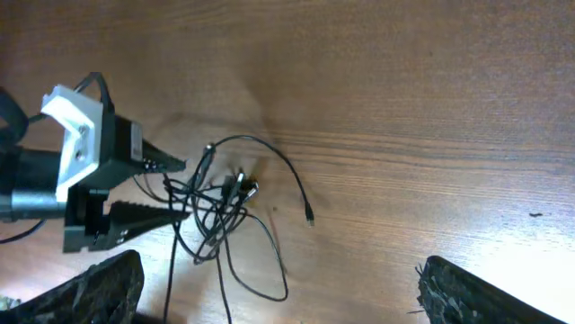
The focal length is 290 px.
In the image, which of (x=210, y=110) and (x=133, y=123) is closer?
(x=133, y=123)

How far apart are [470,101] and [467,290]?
25.9 centimetres

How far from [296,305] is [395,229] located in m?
0.180

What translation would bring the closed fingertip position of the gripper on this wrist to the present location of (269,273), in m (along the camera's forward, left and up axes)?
(0.314, 0.022, -0.122)

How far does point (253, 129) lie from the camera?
1.208 feet

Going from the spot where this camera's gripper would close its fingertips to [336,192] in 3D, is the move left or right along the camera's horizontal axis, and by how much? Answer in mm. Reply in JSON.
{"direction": "right", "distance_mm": 61}

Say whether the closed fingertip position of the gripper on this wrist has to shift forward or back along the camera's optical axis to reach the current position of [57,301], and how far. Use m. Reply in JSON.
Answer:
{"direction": "back", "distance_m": 0.034}

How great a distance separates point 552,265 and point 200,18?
46.8 centimetres

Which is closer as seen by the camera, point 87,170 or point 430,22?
point 87,170

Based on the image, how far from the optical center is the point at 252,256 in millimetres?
412

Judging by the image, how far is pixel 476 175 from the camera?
0.946 ft

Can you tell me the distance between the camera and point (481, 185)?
28.9cm

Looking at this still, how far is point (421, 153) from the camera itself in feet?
0.993

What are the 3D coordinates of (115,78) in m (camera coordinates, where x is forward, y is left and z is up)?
(0.437, 0.256, 0.124)

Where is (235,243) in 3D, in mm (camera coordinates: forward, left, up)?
(418, 71, -118)

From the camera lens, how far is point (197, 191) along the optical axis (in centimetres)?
41.6

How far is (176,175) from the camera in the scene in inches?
16.94

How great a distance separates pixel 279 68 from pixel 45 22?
1.375 feet

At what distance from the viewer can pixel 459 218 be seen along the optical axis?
303mm

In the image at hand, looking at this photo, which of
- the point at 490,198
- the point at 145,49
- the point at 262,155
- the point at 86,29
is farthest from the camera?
the point at 86,29

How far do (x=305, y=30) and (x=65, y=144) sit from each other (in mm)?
250

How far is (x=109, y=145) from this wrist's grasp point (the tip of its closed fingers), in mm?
160

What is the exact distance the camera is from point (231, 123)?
37.9 centimetres

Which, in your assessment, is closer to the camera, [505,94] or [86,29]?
[505,94]

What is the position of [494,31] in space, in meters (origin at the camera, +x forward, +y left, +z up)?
(0.259, -0.188, 0.117)

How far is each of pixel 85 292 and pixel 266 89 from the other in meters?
0.307

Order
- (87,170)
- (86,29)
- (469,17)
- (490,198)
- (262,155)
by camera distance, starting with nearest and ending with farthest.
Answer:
(87,170), (469,17), (490,198), (262,155), (86,29)
